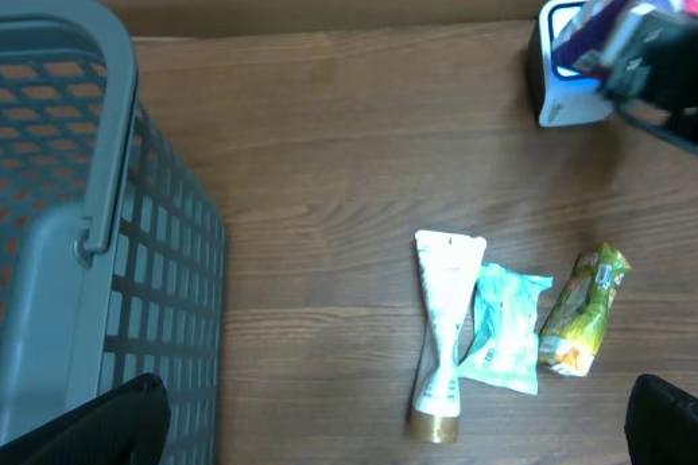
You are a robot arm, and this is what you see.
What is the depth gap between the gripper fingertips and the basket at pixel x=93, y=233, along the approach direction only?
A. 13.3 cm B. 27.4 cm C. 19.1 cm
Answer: A.
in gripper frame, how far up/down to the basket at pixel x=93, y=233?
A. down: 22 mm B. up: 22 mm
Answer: A.
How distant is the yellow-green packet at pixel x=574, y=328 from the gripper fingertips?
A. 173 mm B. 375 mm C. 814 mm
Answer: B.
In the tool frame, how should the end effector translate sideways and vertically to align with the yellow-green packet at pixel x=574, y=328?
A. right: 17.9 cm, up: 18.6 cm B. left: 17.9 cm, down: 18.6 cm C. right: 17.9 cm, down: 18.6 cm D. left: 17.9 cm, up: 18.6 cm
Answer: C.
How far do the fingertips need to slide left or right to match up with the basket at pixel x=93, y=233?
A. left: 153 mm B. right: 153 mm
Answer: A.
